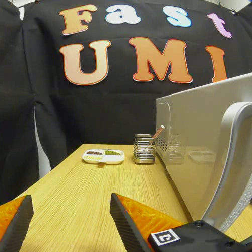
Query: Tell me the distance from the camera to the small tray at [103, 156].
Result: Estimated at 62.4 cm.
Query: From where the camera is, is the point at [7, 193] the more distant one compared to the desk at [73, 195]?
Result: yes
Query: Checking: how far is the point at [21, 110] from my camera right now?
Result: The depth is 75.8 cm.
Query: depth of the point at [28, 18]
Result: Looks like 79.2 cm.
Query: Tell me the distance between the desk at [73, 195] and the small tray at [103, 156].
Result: The distance is about 30.8 cm.
